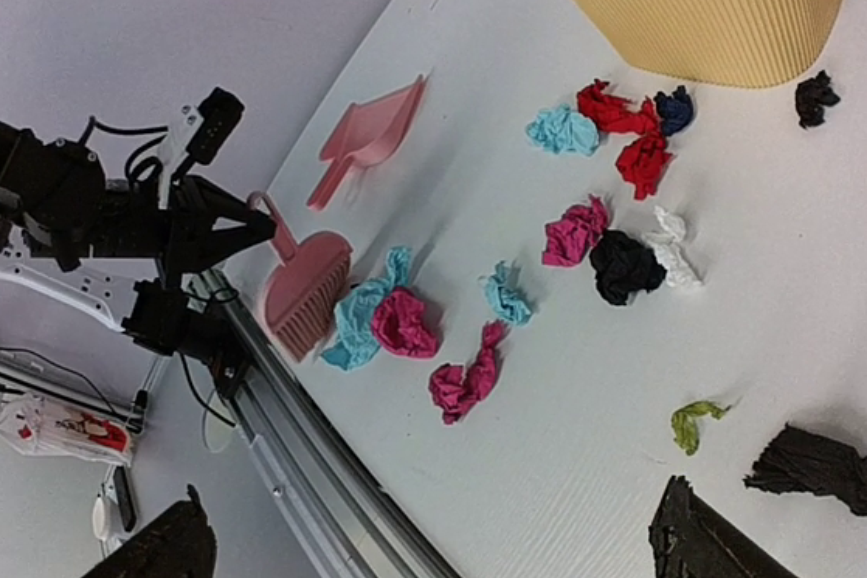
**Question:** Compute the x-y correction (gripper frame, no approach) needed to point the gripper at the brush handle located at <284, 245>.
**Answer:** Left by 129 millimeters; down by 103 millimeters.

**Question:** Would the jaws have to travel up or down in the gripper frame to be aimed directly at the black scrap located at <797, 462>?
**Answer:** Down.

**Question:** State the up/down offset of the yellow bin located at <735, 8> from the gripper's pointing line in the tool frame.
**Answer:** Up by 112 millimeters.

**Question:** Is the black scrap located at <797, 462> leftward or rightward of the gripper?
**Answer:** Right.

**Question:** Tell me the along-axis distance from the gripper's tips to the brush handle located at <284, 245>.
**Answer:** 367 millimeters.

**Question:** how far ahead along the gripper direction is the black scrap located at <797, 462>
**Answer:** 87 millimeters.

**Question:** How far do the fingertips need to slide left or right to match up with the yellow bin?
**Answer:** Right by 190 millimeters.

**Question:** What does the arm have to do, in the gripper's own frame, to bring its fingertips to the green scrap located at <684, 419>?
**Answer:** Right by 149 millimeters; down by 117 millimeters; forward by 149 millimeters.

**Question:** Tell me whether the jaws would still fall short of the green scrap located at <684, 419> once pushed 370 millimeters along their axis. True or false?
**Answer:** False.

